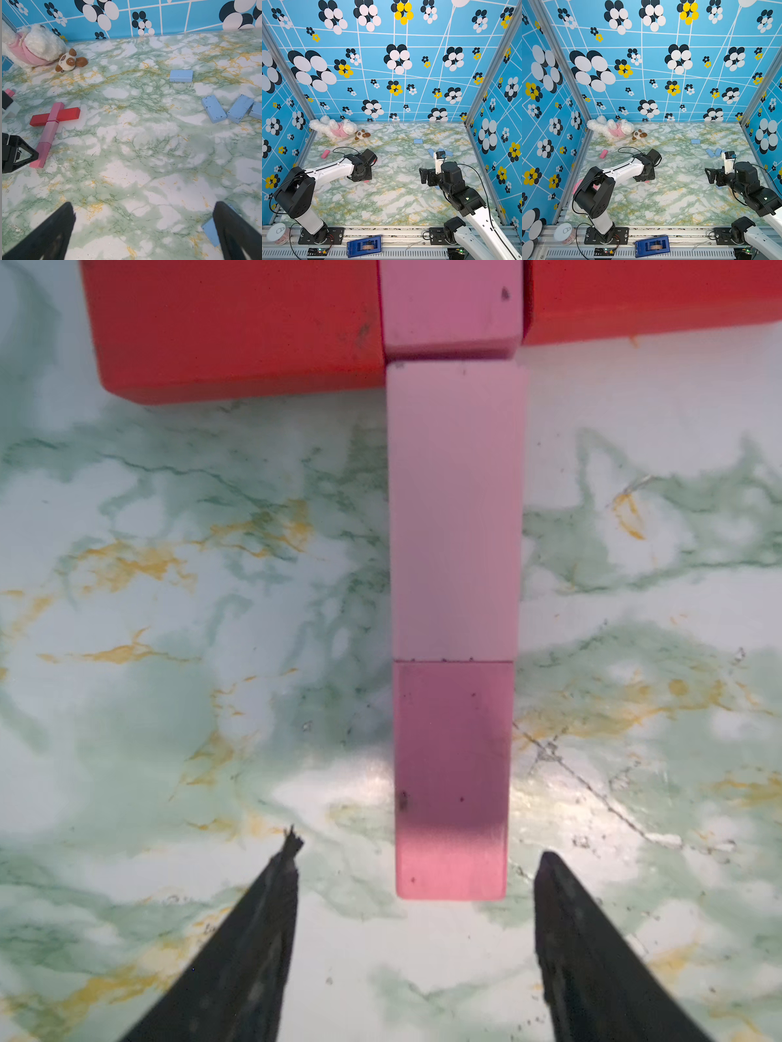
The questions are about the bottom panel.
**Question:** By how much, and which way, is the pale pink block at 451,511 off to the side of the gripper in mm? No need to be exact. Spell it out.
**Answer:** nine millimetres to the right

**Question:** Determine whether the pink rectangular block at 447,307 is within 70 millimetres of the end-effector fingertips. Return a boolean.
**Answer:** false

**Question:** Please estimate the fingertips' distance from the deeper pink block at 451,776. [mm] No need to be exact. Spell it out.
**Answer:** twenty-two millimetres

